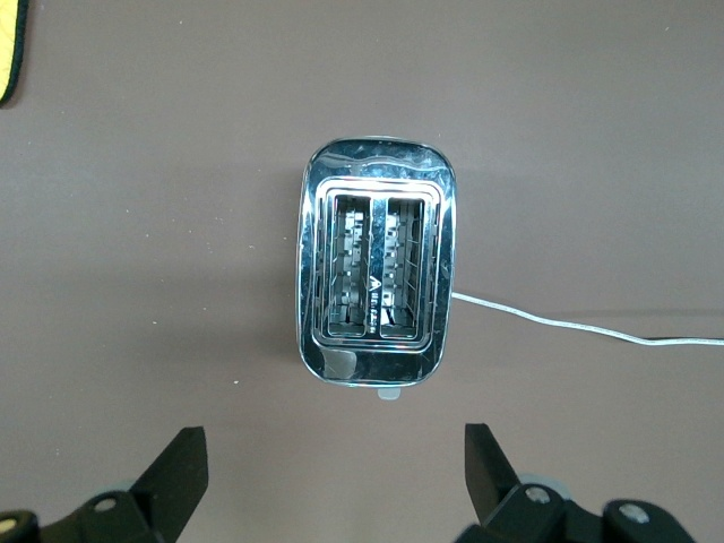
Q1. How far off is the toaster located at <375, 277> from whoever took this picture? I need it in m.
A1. The toaster located at <375, 277> sits about 0.428m away.

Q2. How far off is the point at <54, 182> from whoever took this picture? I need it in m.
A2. The point at <54, 182> sits about 0.588m away.

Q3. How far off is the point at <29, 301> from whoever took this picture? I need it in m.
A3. The point at <29, 301> sits about 0.605m away.

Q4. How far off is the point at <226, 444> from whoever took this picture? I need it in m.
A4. The point at <226, 444> sits about 0.637m away.

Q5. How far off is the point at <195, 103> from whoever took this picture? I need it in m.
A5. The point at <195, 103> sits about 0.581m away.

